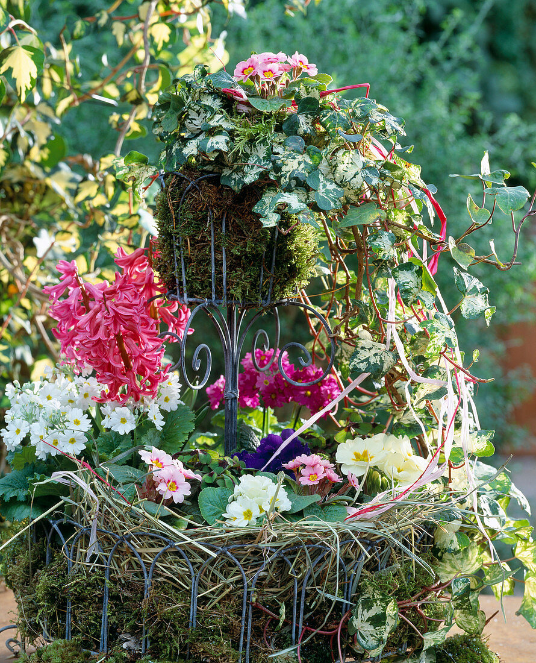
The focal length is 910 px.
camera-to-green leaf at column 471, row 295 distance: 753 mm.
the moss clump at column 234, row 242 to the spot at pixel column 274, row 274 straight line: 46 mm.
farther target (the purple violet flower at column 271, row 449, the variegated ivy leaf at column 374, row 621): The purple violet flower.
viewer distance to the moss clump at column 234, row 242: 778 mm.
depth reading for the metal wire frame at column 234, row 322: 846 mm.
depth reading for the spot at pixel column 391, row 557: 738 mm.
